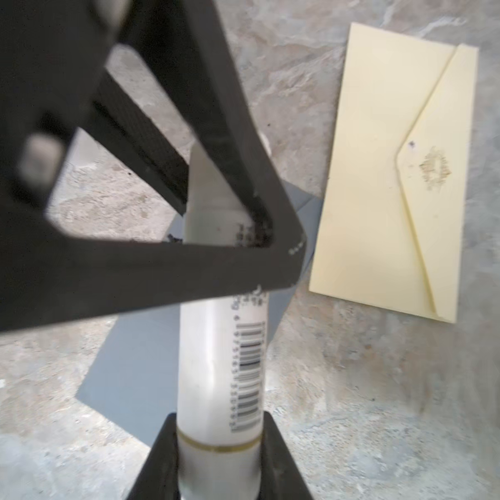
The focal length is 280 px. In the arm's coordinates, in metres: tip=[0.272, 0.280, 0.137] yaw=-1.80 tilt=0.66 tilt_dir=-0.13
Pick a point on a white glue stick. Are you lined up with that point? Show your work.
White glue stick: at (215, 368)
Going straight down, the gripper lands at: (208, 430)
Gap right in the picture ≈ 0.004 m
Gap up in the picture ≈ 0.022 m
Picture right, in the arm's axes = (cos(yaw), sin(yaw)) = (cos(-1.80), sin(-1.80)) = (-0.227, -0.974)
Picture up, in the arm's axes = (-sin(yaw), cos(yaw)) = (0.974, -0.227)
Move = gap right · picture right + gap up · picture up = 0.004 · (-0.227, -0.974) + 0.022 · (0.974, -0.227) = (0.021, -0.009) m
New position = tip + move = (0.272, 0.280) + (0.021, -0.009) = (0.293, 0.271) m
Distance to move = √(0.021² + (-0.009)²) = 0.023 m
Lined up (within 0.02 m)? 0.023 ≥ 0.02, so no
